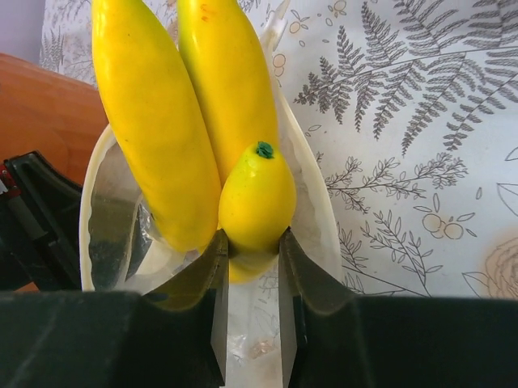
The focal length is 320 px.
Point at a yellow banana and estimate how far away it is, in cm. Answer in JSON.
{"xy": [148, 97], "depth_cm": 11.3}
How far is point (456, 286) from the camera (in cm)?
15.8
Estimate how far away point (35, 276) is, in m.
0.187
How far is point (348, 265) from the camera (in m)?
0.194
